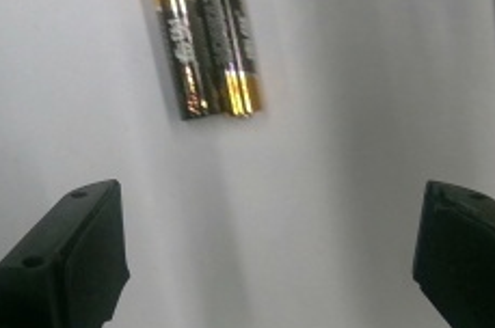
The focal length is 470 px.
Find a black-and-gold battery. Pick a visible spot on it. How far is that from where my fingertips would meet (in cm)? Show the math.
Where the fingertips would meet: pixel (269, 227), depth ≈ 11.2 cm
Black-and-gold battery: pixel (234, 74), depth ≈ 15.3 cm
Forward = object depth − fingertip depth = 15.3 − 11.2 = 4.1 cm
Right of the fingertips ≈ -0.8 cm
Down from the fingertips ≈ -4.8 cm
Distance = √(forward² + right² + down²) = √(4.1² + (-0.8)² + (-4.8)²) = 6.4 cm
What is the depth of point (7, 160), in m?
0.16
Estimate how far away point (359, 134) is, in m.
0.17
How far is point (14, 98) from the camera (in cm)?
15.8
